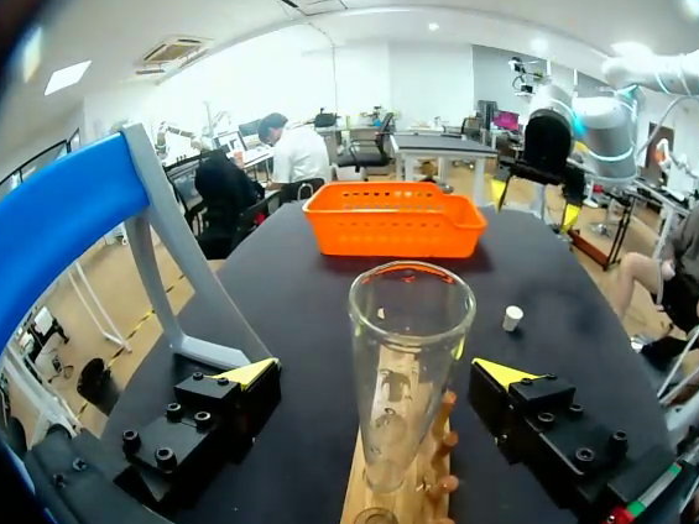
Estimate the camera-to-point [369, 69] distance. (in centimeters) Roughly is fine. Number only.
392
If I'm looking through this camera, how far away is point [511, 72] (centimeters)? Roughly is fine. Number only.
338
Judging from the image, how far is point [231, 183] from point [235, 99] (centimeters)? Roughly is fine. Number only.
506
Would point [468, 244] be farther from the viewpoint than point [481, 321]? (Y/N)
Y
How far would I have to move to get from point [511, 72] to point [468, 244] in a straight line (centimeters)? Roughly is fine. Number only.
558
